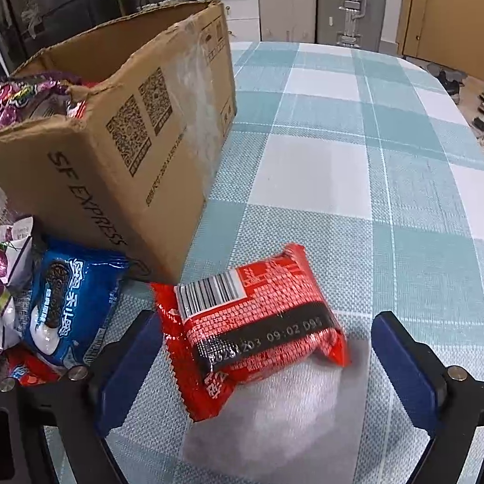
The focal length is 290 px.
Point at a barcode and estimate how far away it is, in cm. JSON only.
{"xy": [203, 295], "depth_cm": 11.2}
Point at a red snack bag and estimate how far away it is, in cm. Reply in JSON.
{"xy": [247, 322], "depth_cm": 10.2}
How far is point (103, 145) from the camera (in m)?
0.069
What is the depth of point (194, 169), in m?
0.143
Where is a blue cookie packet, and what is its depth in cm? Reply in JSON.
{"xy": [77, 281], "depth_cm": 10.6}
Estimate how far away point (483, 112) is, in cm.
108.7
